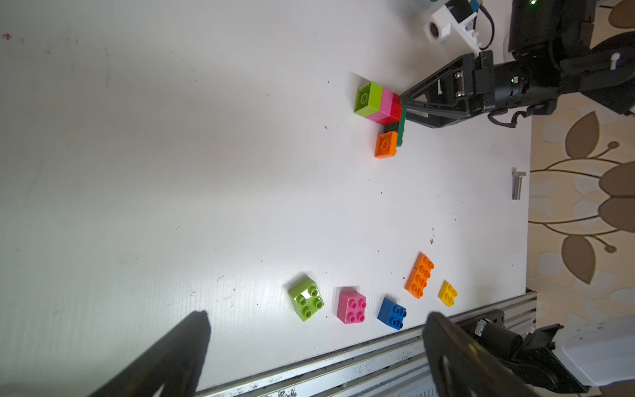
Q1. In image coordinates where y increases downward, which object has the bigger y value: the small orange brick at pixel column 387, row 139 or the blue brick at pixel column 391, row 316?
A1. the blue brick

Q2. After mirroring the image left-to-right, on which side of the gripper, right or left, would the blue brick at pixel column 391, row 316 sit?
A2. left

Q3. With y measured upward from the image's bottom edge, which of the small orange brick at pixel column 387, row 139 or the blue brick at pixel column 391, row 316 comes first when sorting by y descending?
A3. the small orange brick

